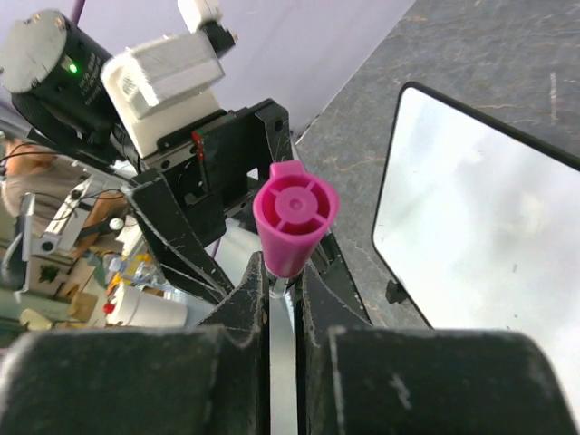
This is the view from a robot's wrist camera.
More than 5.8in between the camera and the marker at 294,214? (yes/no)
No
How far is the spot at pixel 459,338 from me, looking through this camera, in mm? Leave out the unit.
33
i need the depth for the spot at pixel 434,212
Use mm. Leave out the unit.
310
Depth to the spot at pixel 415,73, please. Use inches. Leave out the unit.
22.0
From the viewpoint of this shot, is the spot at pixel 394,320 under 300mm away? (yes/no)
No
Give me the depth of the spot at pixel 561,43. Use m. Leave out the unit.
0.389
